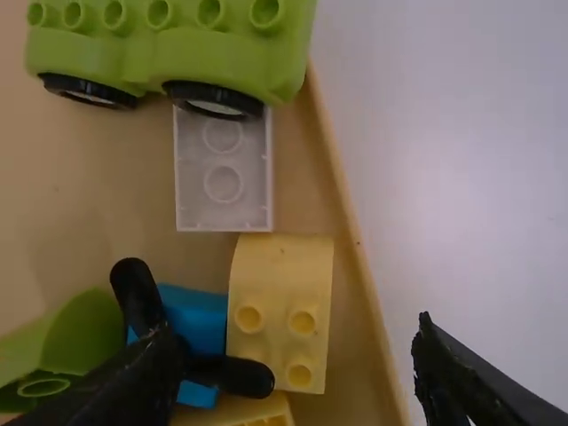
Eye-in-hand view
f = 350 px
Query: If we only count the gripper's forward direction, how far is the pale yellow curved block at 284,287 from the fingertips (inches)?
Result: 0.6
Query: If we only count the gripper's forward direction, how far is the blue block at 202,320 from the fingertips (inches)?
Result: 0.3
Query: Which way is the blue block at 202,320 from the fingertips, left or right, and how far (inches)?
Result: left 1.0
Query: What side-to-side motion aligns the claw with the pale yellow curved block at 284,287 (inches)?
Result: left 0.1
